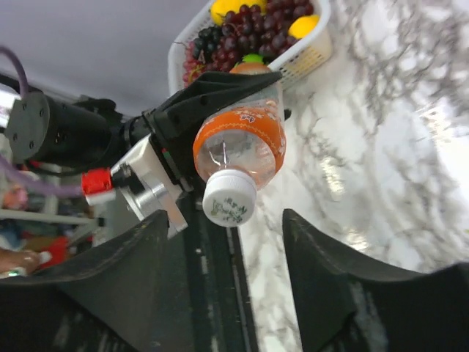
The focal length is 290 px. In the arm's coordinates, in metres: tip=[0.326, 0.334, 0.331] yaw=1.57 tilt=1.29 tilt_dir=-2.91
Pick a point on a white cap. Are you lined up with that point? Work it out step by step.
White cap: pixel (229, 203)
Going straight down, the gripper lands at: (246, 220)
Gap right in the picture ~ -0.004 m
Gap up in the picture ~ 0.009 m
Picture right, in the arm's axes = (cos(yaw), sin(yaw)) = (cos(1.57), sin(1.57)) = (0.001, 1.000)
Picture up, in the arm's axes = (-sin(yaw), cos(yaw)) = (-1.000, 0.001)
Move = gap right * picture right + gap up * picture up = -0.004 * (0.001, 1.000) + 0.009 * (-1.000, 0.001) = (-0.009, -0.004) m
New position = tip + move = (0.326, 0.334) + (-0.009, -0.004) = (0.317, 0.330) m
Length of the move = sqrt((-0.009)**2 + (-0.004)**2) = 0.010 m
Lined up (within 0.02 m)? 0.010 < 0.02, so yes
